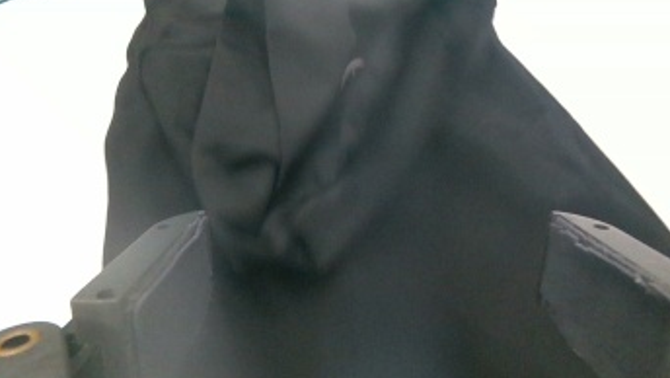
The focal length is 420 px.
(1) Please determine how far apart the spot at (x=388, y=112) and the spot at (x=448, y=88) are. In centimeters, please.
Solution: 3.2 cm.
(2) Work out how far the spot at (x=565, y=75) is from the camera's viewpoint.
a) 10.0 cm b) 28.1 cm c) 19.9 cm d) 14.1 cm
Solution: c) 19.9 cm
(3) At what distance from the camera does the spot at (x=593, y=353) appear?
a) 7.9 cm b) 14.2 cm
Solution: a) 7.9 cm
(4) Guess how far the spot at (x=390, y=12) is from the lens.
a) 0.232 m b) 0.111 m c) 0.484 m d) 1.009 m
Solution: a) 0.232 m
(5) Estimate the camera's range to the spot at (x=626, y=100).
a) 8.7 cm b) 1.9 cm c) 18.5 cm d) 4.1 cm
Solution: c) 18.5 cm
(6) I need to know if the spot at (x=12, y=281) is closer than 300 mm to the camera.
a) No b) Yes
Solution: b) Yes
